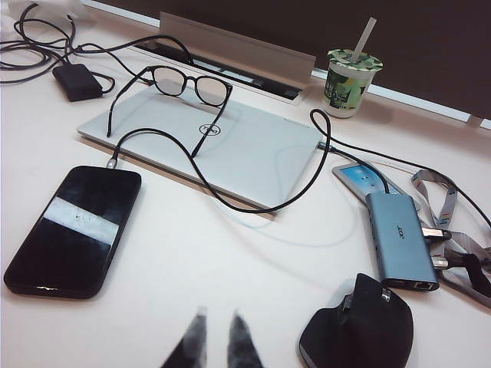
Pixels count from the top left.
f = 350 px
Looking at the image, does the phone located at 64,257 sit to the right of the end effector?
no
Estimate how much forward motion is left before the fingertips draw level with the phone located at 64,257. Measure in cm. No need to be exact. Say it as you would aloud.
seventeen centimetres
